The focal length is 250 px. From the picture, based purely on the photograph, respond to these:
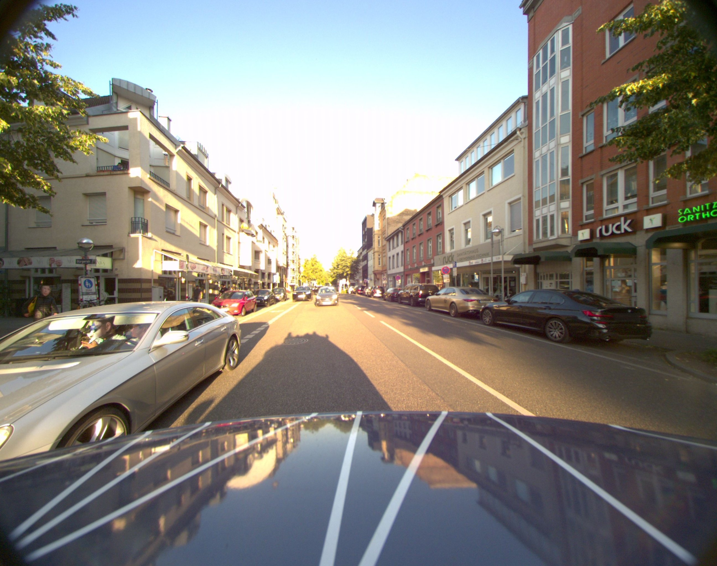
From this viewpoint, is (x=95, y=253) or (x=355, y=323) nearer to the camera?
(x=355, y=323)

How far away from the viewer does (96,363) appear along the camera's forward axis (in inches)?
121

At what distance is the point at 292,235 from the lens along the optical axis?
2478 inches

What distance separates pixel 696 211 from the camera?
715cm

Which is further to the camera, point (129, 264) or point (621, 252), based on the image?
point (129, 264)

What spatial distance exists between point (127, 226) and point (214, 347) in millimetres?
13596

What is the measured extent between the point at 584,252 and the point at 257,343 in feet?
38.9

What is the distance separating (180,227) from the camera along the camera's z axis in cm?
1616

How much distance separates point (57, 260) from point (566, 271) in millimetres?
23355

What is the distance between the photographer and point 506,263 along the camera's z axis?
47.0ft

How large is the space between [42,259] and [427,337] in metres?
17.7

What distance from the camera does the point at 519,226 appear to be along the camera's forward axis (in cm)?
1421

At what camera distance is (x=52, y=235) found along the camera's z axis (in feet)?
43.7

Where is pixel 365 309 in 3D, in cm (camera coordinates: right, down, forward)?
(33, 157, 1641)

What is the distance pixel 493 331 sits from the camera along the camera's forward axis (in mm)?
8942

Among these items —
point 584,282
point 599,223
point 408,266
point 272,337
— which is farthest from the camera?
point 408,266

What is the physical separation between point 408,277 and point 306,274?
2772 centimetres

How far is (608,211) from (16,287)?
28.5m

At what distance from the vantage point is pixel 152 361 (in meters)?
2.63

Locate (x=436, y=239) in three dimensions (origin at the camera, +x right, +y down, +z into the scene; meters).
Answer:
(7.44, -4.47, 24.39)

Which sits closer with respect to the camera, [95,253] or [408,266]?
[95,253]

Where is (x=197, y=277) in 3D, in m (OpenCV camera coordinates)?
(-11.81, -0.64, 18.29)

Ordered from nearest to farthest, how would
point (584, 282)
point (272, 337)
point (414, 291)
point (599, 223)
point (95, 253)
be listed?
point (272, 337)
point (599, 223)
point (584, 282)
point (95, 253)
point (414, 291)
